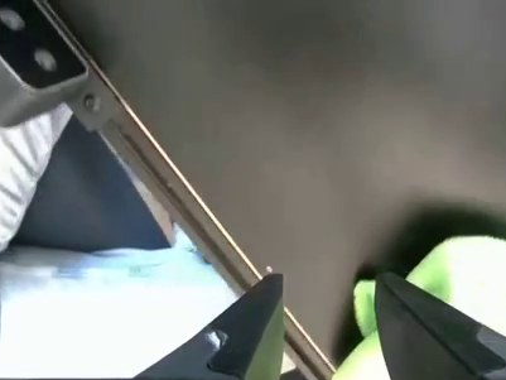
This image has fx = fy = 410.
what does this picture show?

a close view from a gripper with two dark fingers, with a bright green cloth-like thing on a dark surface and a metal edge running diagonally next to a bright white and pale blue area.

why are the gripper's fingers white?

they're not white, they're black or dark grey

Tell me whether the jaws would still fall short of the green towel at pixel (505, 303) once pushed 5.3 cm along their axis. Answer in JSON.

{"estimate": true}

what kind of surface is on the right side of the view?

a plain, dark greyish-brown surface

